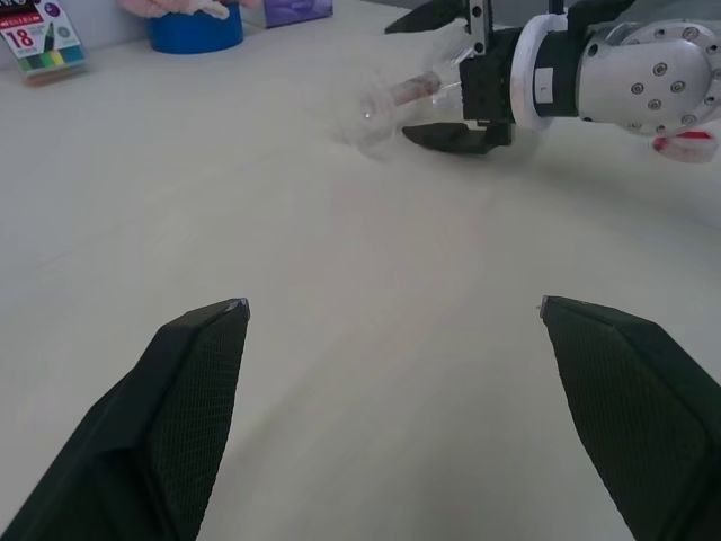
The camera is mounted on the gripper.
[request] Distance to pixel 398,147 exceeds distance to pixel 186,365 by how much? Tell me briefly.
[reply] Roughly 27.5 cm.
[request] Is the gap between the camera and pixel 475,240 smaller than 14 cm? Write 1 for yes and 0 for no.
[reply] 0
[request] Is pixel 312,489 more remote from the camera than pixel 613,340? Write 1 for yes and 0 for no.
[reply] 1
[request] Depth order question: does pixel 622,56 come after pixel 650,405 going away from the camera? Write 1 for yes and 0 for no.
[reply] 1
